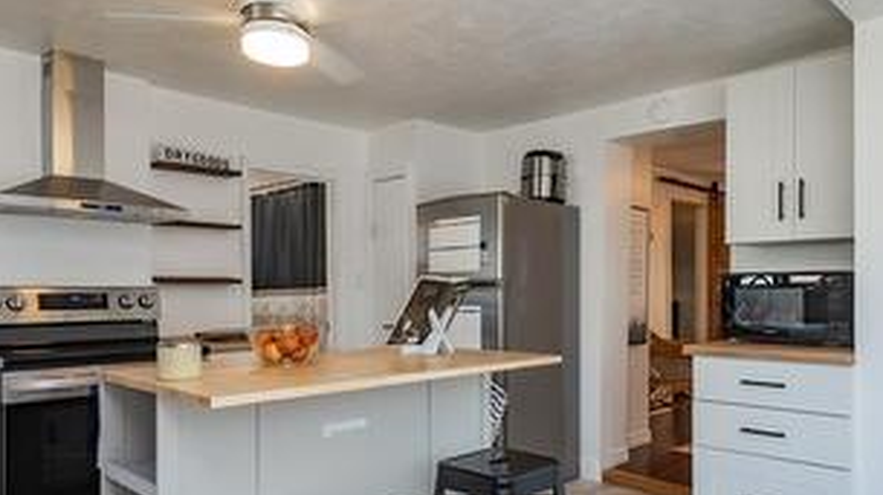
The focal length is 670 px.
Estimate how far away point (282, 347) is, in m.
2.047
